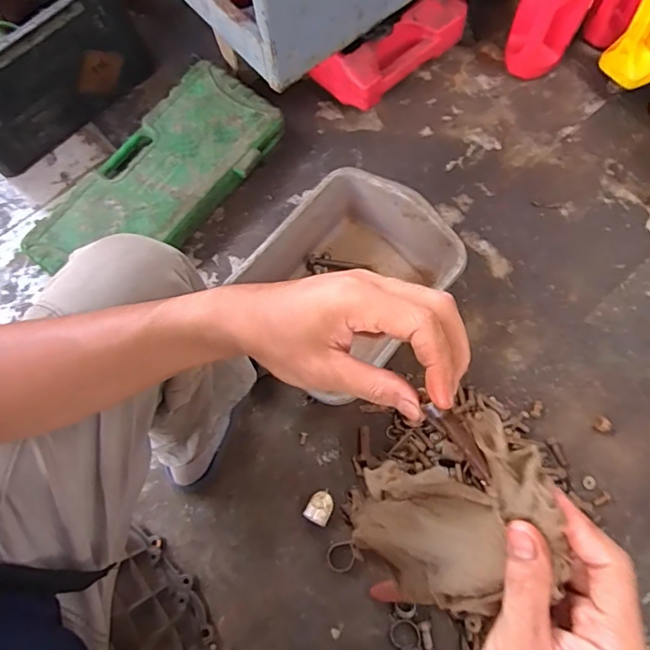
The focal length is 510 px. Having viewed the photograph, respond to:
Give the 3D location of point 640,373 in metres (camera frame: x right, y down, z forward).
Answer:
(0.505, 0.077, 0.820)

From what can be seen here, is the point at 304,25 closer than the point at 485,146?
Yes

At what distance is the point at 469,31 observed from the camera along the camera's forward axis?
105.0cm

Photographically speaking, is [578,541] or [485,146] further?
[485,146]

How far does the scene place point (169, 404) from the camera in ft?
1.47

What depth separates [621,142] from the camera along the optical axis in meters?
0.96

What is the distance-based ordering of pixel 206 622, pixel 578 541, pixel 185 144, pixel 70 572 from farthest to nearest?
pixel 185 144 > pixel 206 622 > pixel 70 572 > pixel 578 541

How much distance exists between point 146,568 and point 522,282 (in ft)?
2.41

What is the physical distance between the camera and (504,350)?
2.819 feet

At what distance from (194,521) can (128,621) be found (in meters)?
0.20

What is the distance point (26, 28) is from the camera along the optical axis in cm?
80.1

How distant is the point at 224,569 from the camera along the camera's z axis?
2.467 ft

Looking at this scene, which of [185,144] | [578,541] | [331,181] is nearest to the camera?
[578,541]

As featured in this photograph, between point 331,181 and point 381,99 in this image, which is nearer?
point 331,181

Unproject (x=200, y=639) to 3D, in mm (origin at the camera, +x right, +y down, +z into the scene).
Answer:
(-167, 423, 691)

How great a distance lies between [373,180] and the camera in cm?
82.3

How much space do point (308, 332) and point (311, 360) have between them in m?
0.02

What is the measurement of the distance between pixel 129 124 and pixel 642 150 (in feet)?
3.26

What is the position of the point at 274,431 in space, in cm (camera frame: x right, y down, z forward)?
(-8.0, 16.9, 81.2)

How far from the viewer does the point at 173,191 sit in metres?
0.88

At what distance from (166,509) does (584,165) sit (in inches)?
36.80

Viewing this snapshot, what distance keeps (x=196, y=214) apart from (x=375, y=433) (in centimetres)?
48.9

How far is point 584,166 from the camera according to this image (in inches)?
37.17
